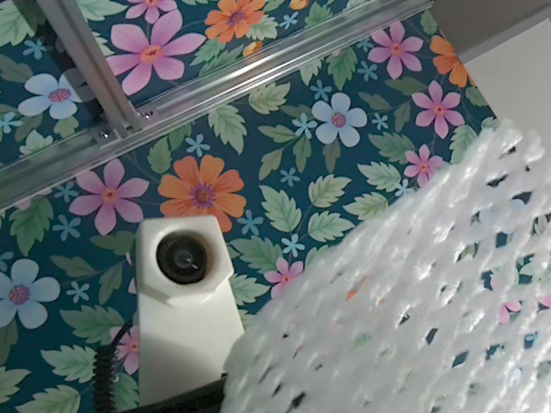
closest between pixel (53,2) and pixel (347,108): Pixel (53,2)
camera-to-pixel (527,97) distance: 0.920 meters
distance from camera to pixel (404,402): 0.100 meters
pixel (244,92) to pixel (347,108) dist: 0.157 meters
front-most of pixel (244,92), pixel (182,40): Pixel (182,40)
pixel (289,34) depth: 0.854 meters
